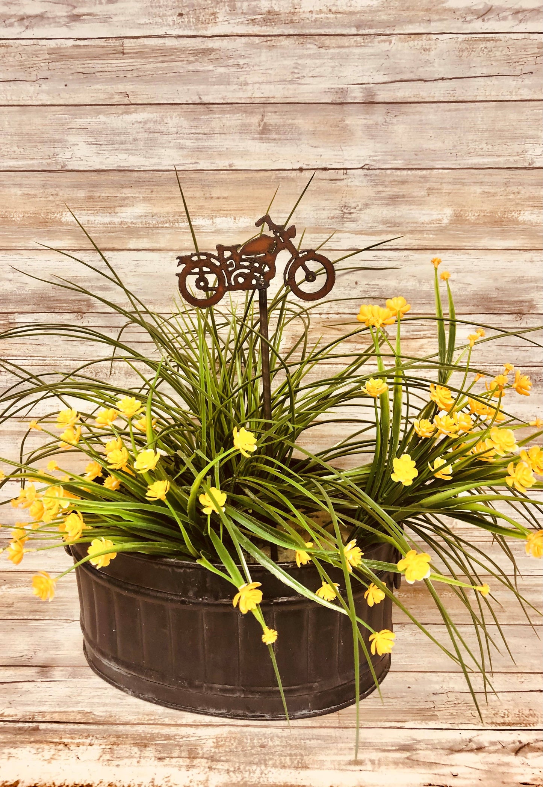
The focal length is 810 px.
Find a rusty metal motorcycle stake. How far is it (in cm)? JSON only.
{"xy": [253, 277], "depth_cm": 74.5}
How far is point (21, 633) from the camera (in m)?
1.001
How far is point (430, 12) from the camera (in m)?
1.049
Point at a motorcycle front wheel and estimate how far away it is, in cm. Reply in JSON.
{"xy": [309, 275], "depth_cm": 74.1}
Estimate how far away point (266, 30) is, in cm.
106.1
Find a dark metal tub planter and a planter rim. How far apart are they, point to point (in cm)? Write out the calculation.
Dark metal tub planter: pixel (223, 643), depth: about 75.7 cm
Planter rim: pixel (215, 565), depth: about 73.5 cm
Difference across the image: about 7.8 cm
Depth difference = 75.7 - 73.5 = 2.2 cm
Total distance = sqrt(difference across the image^2 + depth difference^2) = sqrt(7.8^2 + 2.2^2) = 8.1 cm
